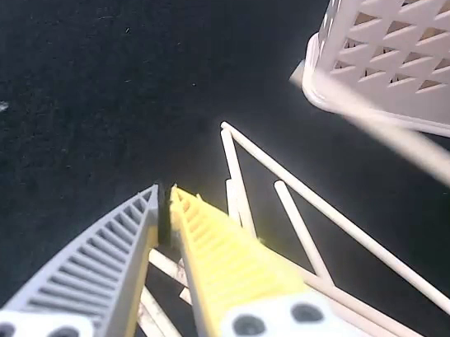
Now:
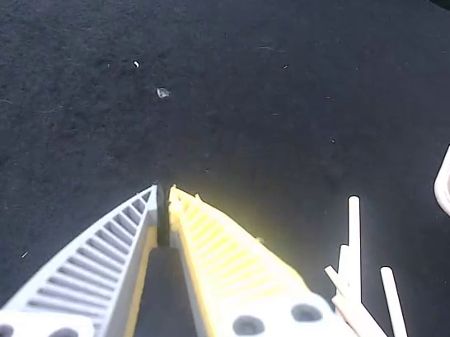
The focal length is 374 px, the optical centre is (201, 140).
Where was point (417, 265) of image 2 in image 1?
[301, 169]
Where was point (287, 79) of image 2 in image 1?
[133, 41]
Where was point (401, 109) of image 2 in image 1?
[253, 28]
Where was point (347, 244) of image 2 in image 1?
[230, 178]
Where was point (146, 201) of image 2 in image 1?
on the gripper
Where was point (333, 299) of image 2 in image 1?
hidden
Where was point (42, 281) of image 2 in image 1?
on the gripper
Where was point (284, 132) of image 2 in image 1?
[143, 95]
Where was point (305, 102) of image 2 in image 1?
[157, 57]
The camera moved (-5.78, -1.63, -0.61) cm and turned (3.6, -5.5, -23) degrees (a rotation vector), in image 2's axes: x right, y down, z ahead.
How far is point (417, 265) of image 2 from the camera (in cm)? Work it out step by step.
Match in image 1: (301, 169)
Lens distortion: small
With the camera's turn undone = (301, 169) rotated by (-3.6, 5.5, 23) degrees = (316, 239)
Parallax in x = 316 - 417 = -101 px
Pixels from centre = 316 - 201 = 115 px
Depth = (focal length * move right - pixels from centre * move ahead) / parallax = (374 * (-5.78) - 115 * (-0.61)) / (-101) = (-2161.72 - (-70.15)) / (-101) = -2091.57 / (-101) = 20.7 cm
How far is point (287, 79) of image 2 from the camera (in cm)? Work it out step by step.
Match in image 1: (133, 41)
Lens distortion: small
With the camera's turn undone = (133, 41) rotated by (-3.6, 5.5, 23) degrees = (208, 55)
Parallax in x = 208 - 287 = -79 px
Pixels from centre = 208 - 201 = 7 px
Depth = (focal length * move right - pixels from centre * move ahead) / parallax = (374 * (-5.78) - 7 * (-0.61)) / (-79) = (-2161.72 - (-4.27)) / (-79) = -2157.45 / (-79) = 27.3 cm
